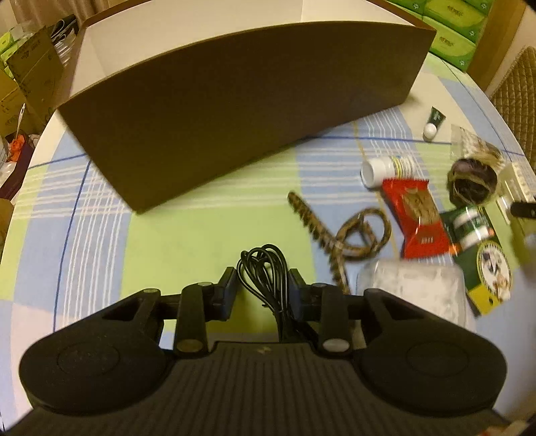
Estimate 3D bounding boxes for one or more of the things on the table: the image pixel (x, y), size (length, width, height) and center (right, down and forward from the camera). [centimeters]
1. brown hair clip: [338, 251], [8.2, 6.0, 2.6], [5.8, 0.7, 17.6] cm
2. red snack packet: [417, 213], [6.9, 5.0, 2.8], [12.4, 0.0, 18.1] cm
3. white pill bottle: [374, 171], [4.7, 2.1, 2.6], [10.7, -3.8, 20.0] cm

